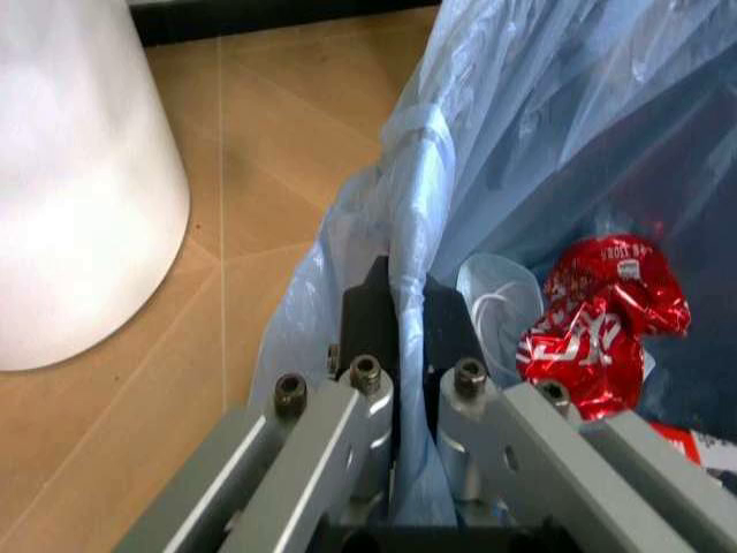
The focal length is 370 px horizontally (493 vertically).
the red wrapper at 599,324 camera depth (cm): 21.4
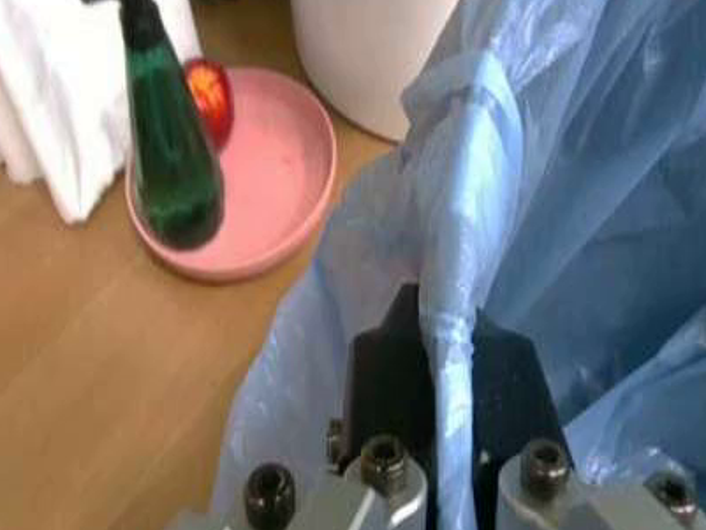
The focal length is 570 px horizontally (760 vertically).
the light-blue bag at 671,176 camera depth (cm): 20.0
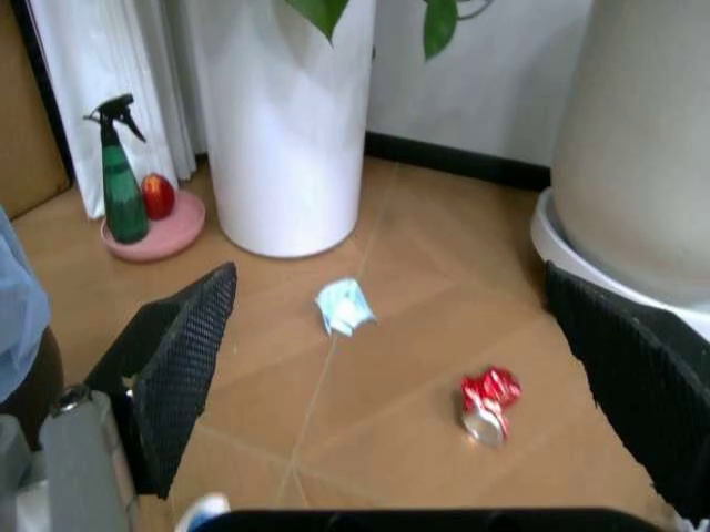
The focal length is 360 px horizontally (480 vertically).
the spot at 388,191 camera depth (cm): 100.7
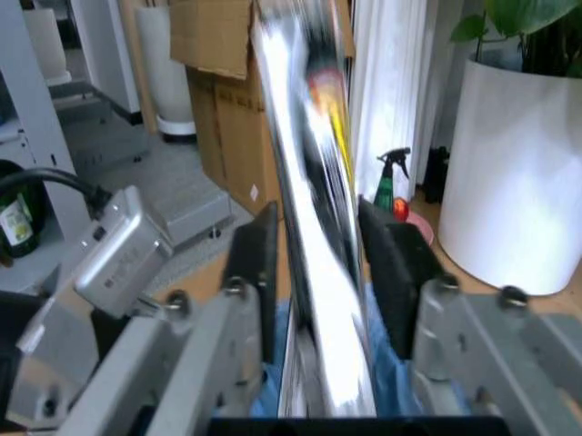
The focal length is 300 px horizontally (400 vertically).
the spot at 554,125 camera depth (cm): 60.6
